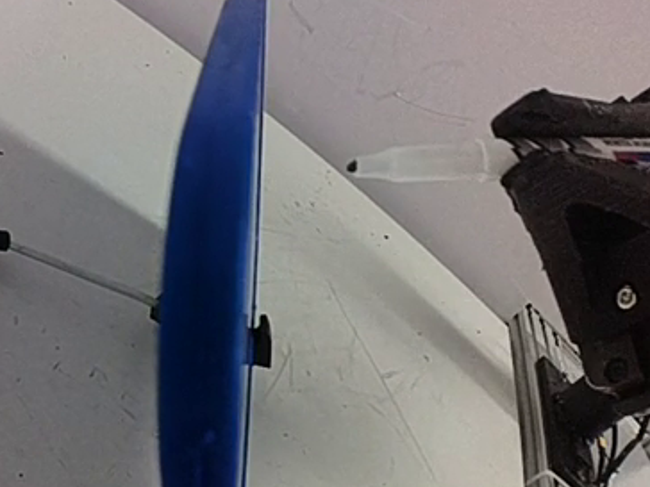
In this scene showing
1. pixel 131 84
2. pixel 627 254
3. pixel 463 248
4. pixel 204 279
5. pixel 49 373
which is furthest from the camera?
pixel 463 248

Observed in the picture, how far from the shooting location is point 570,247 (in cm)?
15.5

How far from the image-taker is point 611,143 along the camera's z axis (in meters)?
0.143

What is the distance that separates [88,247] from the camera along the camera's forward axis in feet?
1.086

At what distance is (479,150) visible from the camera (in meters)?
0.138

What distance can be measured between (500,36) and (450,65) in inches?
2.66

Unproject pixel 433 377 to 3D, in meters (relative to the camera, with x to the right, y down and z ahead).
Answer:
(0.093, 0.111, 0.501)

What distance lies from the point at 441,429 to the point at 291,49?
1.528ft

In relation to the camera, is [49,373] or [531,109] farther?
[49,373]

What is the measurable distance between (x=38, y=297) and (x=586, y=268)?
24.5 cm

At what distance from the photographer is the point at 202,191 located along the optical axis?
46mm

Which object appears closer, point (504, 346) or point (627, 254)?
point (627, 254)

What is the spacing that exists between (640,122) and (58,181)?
0.326 metres

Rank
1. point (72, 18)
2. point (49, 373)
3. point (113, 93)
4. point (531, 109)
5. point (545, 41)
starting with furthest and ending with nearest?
1. point (545, 41)
2. point (72, 18)
3. point (113, 93)
4. point (49, 373)
5. point (531, 109)

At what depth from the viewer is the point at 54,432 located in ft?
0.755

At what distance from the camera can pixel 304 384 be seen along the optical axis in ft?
1.230

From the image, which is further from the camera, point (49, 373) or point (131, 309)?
point (131, 309)

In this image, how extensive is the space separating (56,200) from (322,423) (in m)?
0.211

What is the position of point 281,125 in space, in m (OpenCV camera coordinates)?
(-0.049, -0.137, 0.700)

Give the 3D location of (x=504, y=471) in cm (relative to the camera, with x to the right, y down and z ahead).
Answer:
(15.5, 18.5, 47.0)

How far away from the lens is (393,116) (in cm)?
70.2

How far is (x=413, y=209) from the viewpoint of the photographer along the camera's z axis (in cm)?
74.2

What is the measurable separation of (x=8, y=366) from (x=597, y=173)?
0.779ft
